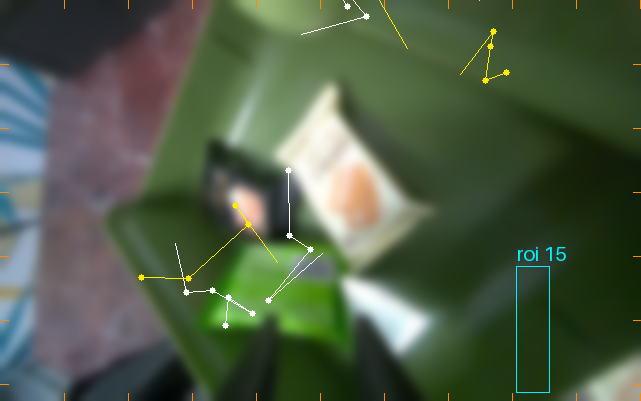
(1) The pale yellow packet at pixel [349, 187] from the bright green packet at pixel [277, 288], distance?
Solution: approx. 6.2 cm
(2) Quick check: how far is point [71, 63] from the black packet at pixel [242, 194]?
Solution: approx. 46.8 cm
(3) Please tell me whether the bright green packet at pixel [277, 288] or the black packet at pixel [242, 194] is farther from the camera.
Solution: the black packet
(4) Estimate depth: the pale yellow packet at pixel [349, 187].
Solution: approx. 12.0 cm
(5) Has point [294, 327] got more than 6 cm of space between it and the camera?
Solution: yes
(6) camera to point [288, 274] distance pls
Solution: approx. 12.4 cm
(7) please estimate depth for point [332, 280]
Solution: approx. 11.9 cm
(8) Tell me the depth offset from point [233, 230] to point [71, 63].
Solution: approx. 21.2 cm
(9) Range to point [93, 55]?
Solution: approx. 36.3 cm
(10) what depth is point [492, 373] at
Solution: approx. 8.9 cm
